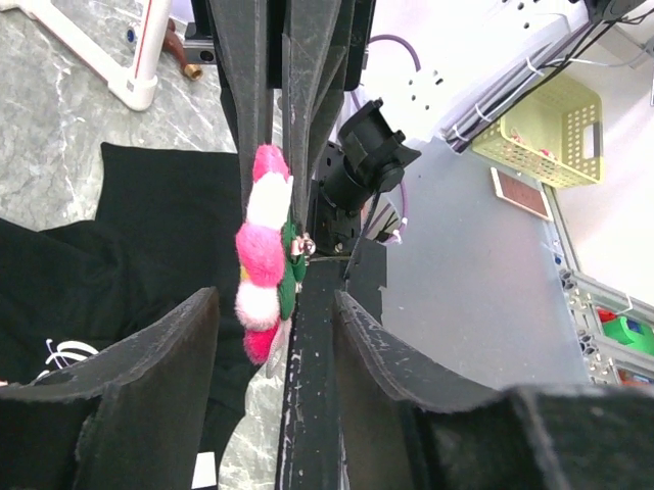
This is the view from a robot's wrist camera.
[request] Need depth of point (481, 369) from the camera. Roughly is fine.
[reply] 0.59 m
[request] What's the depth to point (437, 63)? Roughly is fine.
[reply] 0.46 m
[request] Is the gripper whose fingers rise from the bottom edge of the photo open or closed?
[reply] It is open.
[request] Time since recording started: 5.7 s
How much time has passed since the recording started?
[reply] 5.7 seconds have passed since the recording started.
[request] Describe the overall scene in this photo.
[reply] Dark gripper fingers in the foreground face another dark mechanical gripper, with a fuzzy pink and white item between them. Black fabric lies on a grey marbled surface at the left. A yellow-green basket, cables and a white perforated panel are visible at the right.
[request] Does point (355, 290) appear closer to the camera than the brooch at (264, 255) in this picture? True or false?
[reply] false
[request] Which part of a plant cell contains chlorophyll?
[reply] The chloroplast
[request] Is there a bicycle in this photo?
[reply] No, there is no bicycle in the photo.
